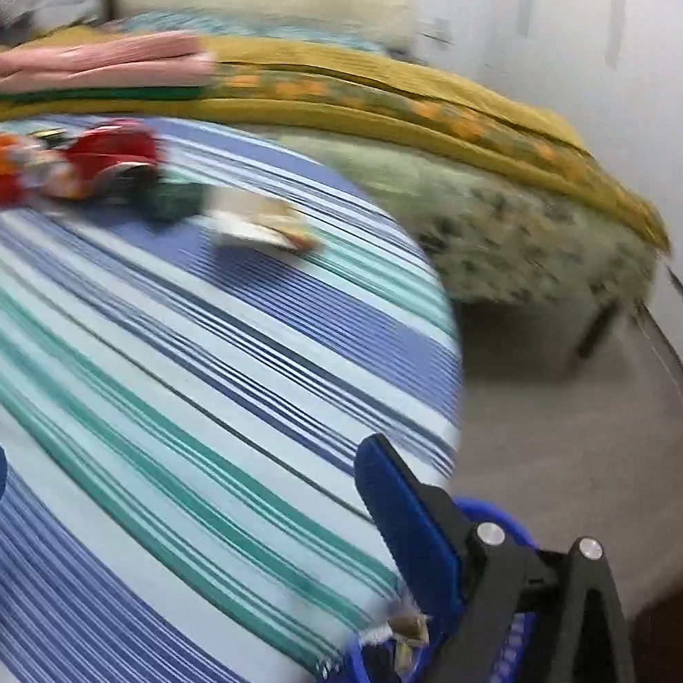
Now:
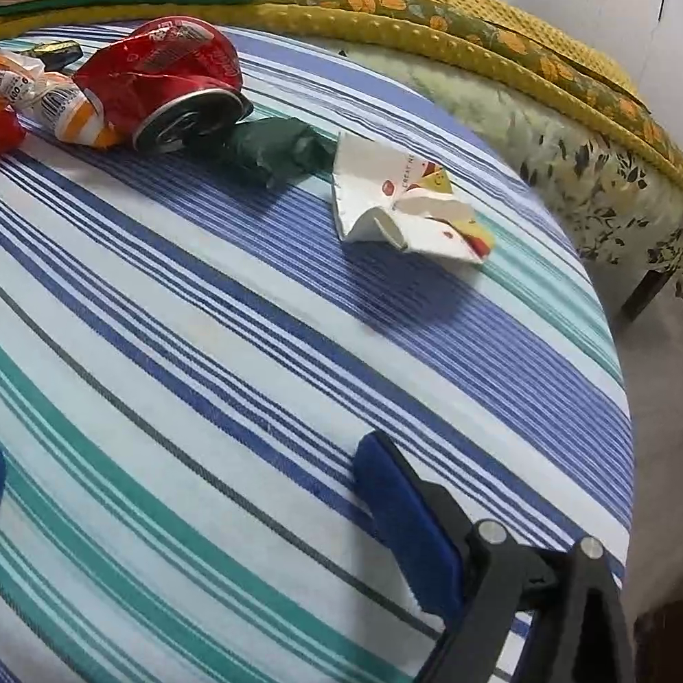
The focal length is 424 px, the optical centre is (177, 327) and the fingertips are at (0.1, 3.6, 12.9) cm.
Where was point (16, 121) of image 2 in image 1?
[20, 180]
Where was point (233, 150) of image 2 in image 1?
[152, 199]
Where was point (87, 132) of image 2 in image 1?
[67, 188]
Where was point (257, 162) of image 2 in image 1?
[161, 204]
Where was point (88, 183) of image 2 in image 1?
[65, 219]
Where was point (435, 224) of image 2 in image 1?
[266, 229]
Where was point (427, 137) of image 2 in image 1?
[306, 190]
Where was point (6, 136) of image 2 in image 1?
[12, 190]
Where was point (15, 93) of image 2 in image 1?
[21, 162]
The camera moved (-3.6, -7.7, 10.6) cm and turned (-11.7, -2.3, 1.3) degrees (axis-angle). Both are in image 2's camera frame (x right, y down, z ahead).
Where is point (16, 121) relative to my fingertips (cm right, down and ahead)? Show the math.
In image 1: (20, 180)
Lens distortion: too large to triangulate
Depth ≈ 19.7 cm
Right of the camera ≈ -8.7 cm
Down from the camera ≈ -11.2 cm
Offset = (right, down, depth) − fingertips = (-8.7, -11.2, 19.7) − (0.1, 3.6, 12.9) = (-8.8, -14.8, 6.8) cm
Between the fingers? no
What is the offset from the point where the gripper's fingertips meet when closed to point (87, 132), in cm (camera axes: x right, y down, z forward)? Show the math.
In image 1: (67, 188)
Lens distortion: too large to triangulate
Depth ≈ 18.1 cm
Right of the camera ≈ -4.2 cm
Down from the camera ≈ -9.2 cm
Offset = (right, down, depth) − fingertips = (-4.2, -9.2, 18.1) − (0.1, 3.6, 12.9) = (-4.3, -12.8, 5.2) cm
Between the fingers? no
